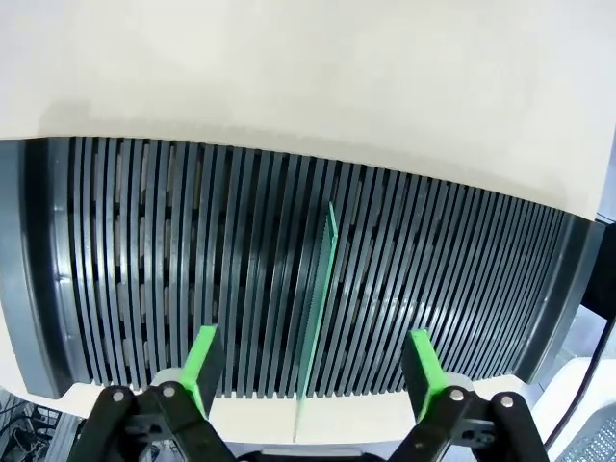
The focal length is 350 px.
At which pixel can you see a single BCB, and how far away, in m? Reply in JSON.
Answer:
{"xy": [316, 289], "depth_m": 0.221}

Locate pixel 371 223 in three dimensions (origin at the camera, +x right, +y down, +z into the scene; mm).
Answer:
(41, -10, 219)

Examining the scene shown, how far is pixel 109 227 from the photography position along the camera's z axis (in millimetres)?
184

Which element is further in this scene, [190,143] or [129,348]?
[129,348]

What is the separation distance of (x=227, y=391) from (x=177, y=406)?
169mm

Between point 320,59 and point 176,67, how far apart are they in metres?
0.091

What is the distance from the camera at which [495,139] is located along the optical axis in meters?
0.242

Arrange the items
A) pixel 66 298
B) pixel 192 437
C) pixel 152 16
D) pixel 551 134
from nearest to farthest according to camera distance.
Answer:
1. pixel 192 437
2. pixel 152 16
3. pixel 66 298
4. pixel 551 134

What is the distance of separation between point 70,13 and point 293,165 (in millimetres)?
188

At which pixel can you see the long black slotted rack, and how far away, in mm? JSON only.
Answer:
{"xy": [144, 269], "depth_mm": 197}

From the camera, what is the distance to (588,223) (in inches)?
9.49

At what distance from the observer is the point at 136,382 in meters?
0.220

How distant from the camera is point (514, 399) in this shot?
83mm

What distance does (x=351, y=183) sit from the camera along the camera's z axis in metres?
0.208

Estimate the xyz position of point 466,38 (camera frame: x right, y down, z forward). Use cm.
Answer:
(12.0, -15.2, 21.1)

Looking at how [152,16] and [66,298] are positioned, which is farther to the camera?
[66,298]

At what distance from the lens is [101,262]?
0.189 m

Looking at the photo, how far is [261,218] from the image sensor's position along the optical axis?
0.204 m

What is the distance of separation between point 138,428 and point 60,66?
0.220 meters
